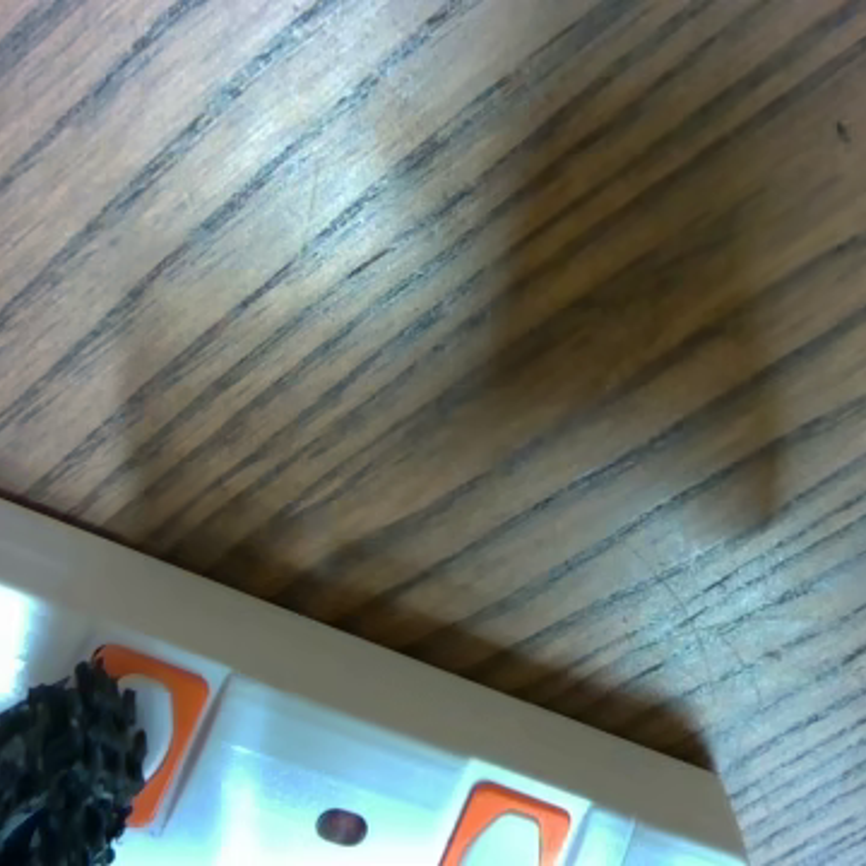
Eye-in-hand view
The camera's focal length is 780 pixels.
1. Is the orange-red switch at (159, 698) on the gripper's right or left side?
left
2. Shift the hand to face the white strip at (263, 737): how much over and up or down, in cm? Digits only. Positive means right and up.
-3.4, -0.8
